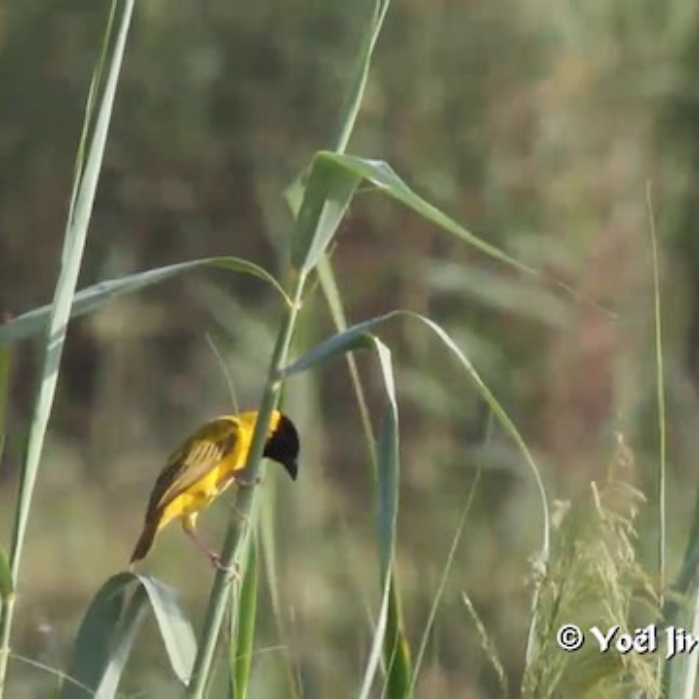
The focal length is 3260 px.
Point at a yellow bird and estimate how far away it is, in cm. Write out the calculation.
Location: (212, 472)
Opposite edges: (131, 556), (284, 416)
Apparent size = √((284 − 131)² + (556 − 416)²) = 207 px
Real size ≈ 13.4 cm
Distance from the camera = focal length × real size / apparent size = 3260 × 13.4 / 207 = 211.0 cm
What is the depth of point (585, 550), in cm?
180.4
